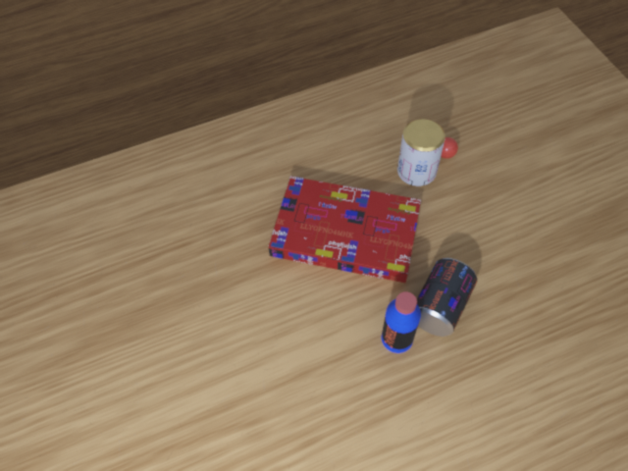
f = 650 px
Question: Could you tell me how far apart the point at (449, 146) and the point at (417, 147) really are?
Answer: 12.0 cm

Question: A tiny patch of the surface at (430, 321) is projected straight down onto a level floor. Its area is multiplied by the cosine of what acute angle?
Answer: 90°

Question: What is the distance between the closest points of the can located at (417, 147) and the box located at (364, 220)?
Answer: 5.0 cm

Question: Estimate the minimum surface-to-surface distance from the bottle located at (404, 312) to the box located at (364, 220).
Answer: 7.6 cm

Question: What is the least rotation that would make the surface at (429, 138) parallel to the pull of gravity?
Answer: 90°

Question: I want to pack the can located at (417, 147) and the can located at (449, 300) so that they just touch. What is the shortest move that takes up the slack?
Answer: 18.2 cm

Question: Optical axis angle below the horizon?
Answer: 58°

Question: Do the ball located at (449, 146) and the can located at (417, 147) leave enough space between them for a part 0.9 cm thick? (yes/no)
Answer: yes

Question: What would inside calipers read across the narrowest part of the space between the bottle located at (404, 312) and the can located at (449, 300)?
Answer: 0.5 cm

